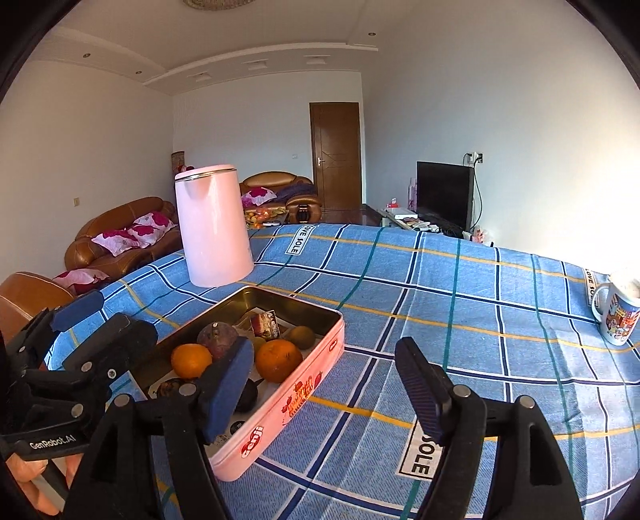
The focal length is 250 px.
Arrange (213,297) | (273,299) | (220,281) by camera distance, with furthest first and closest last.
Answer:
(220,281) > (213,297) > (273,299)

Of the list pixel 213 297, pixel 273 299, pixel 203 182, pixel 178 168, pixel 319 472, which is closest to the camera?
pixel 319 472

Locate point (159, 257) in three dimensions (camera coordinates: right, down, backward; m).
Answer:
(-1.542, -0.172, -1.952)

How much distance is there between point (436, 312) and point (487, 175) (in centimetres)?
152.7

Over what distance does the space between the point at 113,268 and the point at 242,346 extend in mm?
2048

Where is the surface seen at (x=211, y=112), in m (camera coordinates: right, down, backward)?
(-1.978, -2.887, -3.303)

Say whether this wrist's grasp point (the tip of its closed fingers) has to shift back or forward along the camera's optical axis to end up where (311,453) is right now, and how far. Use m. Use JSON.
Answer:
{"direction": "forward", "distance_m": 0.028}

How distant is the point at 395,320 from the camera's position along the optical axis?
309 millimetres

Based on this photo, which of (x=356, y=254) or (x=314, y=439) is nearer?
(x=314, y=439)

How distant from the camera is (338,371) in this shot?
0.242 m

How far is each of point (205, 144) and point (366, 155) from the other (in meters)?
2.899

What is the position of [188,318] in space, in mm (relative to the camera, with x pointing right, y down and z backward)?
(-201, 64, -325)

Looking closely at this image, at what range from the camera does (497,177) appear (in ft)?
3.886

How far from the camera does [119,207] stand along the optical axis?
2.061 m

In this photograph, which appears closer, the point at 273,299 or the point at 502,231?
the point at 273,299

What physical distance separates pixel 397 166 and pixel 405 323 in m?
2.983

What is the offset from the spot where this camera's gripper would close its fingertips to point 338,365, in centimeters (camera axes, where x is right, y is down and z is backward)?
(1.6, 5.9, -12.1)

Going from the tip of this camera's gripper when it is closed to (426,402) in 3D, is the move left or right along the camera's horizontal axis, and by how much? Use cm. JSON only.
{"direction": "right", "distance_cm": 3.7}

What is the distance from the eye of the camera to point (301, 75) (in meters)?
3.228

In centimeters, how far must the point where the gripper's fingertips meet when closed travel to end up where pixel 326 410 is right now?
10.9

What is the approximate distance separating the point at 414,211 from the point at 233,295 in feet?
7.433

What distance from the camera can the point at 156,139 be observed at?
2951 mm

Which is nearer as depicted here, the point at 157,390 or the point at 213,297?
the point at 157,390

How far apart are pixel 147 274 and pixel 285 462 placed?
452 mm

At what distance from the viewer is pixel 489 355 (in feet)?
0.758

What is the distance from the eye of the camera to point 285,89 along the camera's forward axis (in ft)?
10.927

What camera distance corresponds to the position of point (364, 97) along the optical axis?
3.435 metres
